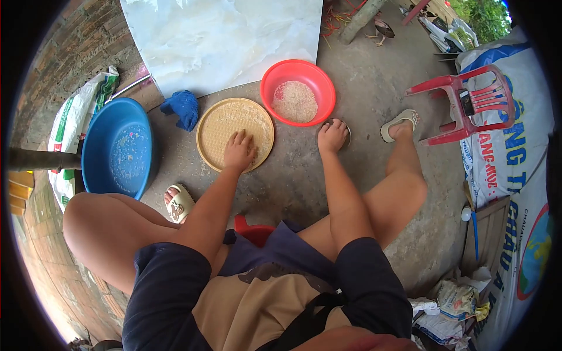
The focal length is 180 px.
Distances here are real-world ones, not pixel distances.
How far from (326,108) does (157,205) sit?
728 mm

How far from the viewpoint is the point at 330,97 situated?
586mm

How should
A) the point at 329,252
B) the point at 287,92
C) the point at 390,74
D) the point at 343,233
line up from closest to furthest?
the point at 343,233 < the point at 329,252 < the point at 287,92 < the point at 390,74

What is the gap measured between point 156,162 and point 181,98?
25.0 cm

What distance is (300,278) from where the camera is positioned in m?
0.25

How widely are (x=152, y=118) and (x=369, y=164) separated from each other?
0.89m

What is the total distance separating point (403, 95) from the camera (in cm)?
73.2

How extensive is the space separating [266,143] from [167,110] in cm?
38.7

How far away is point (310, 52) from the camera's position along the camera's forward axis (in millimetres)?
556

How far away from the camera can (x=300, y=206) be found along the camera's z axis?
653 millimetres

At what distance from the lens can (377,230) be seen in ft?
1.09

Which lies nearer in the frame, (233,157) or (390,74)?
(233,157)

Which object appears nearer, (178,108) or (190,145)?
(178,108)

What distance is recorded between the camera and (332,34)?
26.00 inches

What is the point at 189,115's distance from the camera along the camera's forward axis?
539mm

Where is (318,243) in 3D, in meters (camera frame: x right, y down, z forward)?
(0.073, 0.154, 0.377)

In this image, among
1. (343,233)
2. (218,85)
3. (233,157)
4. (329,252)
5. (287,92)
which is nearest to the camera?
(343,233)

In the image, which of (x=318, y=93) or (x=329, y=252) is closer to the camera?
(x=329, y=252)

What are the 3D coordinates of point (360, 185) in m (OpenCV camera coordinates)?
(0.310, 0.046, 0.703)

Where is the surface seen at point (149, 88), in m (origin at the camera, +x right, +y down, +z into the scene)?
(-0.563, -0.359, 0.524)

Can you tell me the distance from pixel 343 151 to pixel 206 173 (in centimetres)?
52.2

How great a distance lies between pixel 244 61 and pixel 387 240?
0.68 meters

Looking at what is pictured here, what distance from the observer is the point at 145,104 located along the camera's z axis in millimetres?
529
